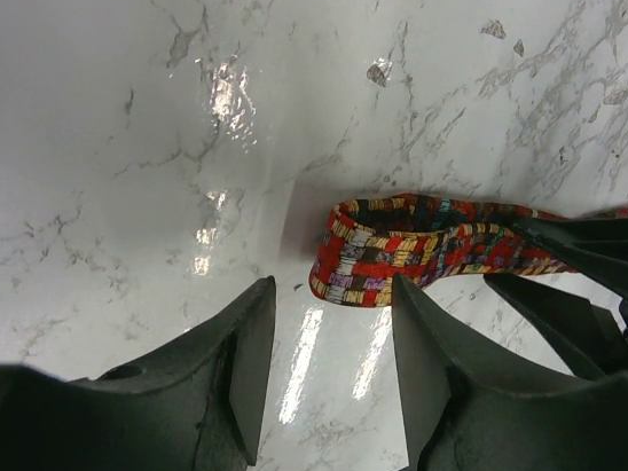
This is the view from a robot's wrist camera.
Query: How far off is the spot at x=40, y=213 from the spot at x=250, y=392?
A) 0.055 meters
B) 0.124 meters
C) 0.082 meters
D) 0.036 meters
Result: C)
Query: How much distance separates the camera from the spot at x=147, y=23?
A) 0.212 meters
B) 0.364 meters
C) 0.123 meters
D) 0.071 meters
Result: C)
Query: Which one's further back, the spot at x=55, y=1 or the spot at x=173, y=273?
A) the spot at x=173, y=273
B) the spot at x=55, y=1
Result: A)
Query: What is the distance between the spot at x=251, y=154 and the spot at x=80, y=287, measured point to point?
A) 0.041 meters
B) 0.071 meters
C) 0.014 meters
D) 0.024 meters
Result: B)
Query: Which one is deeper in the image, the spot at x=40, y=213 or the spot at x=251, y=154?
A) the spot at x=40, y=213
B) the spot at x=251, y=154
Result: B)
